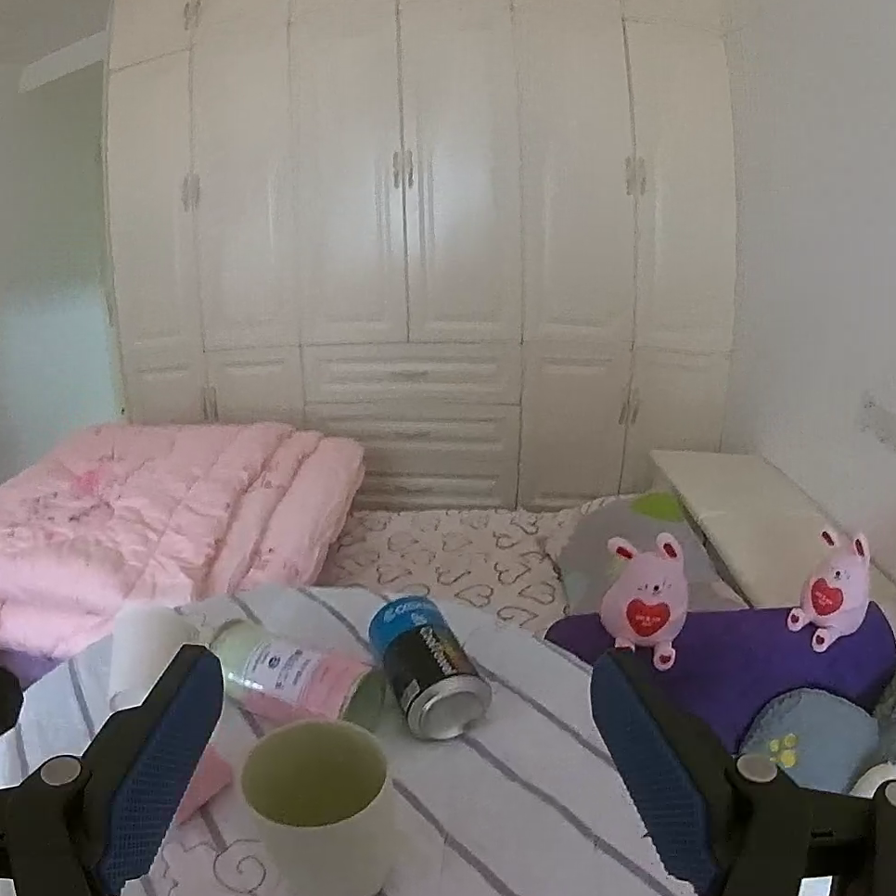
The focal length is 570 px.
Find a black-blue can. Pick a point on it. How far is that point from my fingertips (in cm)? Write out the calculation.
Where the fingertips would meet: pixel (407, 663), depth: about 12.9 cm
Black-blue can: pixel (441, 692), depth: about 37.7 cm
Forward = object depth - fingertip depth = 37.7 - 12.9 = 24.8 cm
Right of the fingertips: about 2.5 cm
Down from the fingertips: about 9.1 cm
Straight-line distance = sqrt(forward^2 + right^2 + down^2) = sqrt(24.8^2 + 2.5^2 + 9.1^2) = 26.5 cm
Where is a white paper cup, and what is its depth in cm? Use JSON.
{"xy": [318, 793], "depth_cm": 29.4}
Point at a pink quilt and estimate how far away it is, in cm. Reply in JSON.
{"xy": [173, 517], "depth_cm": 114.1}
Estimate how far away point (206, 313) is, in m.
1.978
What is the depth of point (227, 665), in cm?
40.5
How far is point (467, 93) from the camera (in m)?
1.539
